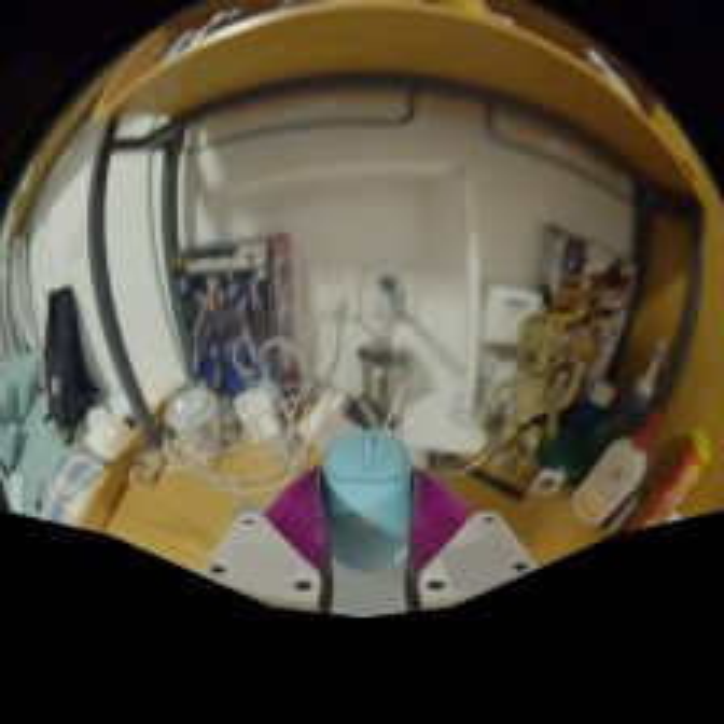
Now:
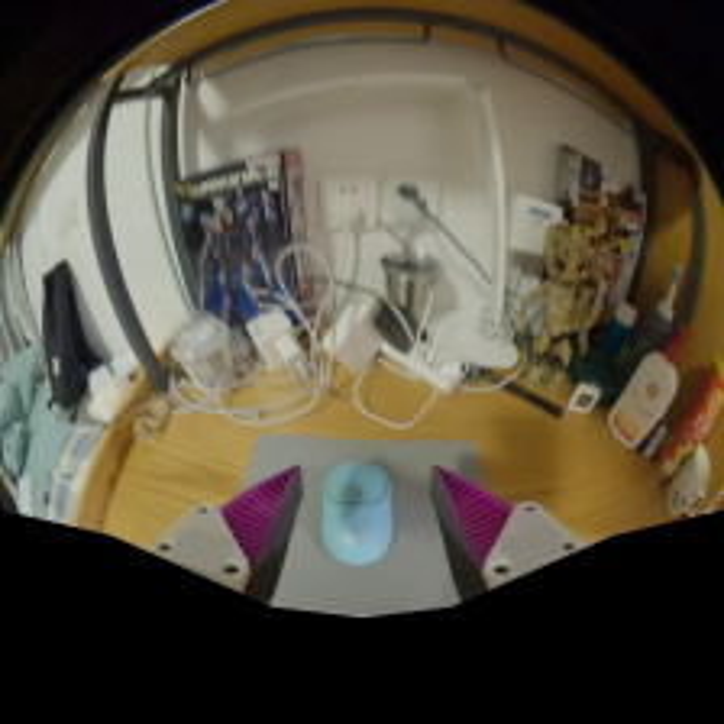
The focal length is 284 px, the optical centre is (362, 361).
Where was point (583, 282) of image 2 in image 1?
[557, 368]
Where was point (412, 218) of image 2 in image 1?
[390, 310]
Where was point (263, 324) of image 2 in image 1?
[249, 400]
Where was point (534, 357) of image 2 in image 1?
[500, 444]
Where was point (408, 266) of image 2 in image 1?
[383, 358]
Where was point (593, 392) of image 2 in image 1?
[557, 476]
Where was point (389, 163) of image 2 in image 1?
[372, 253]
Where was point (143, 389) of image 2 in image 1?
[139, 441]
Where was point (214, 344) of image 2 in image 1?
[204, 413]
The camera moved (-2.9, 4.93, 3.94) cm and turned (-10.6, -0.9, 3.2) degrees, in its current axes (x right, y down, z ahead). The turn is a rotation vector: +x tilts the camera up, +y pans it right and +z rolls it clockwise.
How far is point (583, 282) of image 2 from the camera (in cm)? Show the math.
Same point in image 1: (557, 368)
Lens distortion: too large to triangulate
Depth ~ 34.7 cm
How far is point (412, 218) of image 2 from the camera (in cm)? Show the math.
Same point in image 1: (390, 310)
Lens distortion: too large to triangulate
Depth ~ 38.6 cm
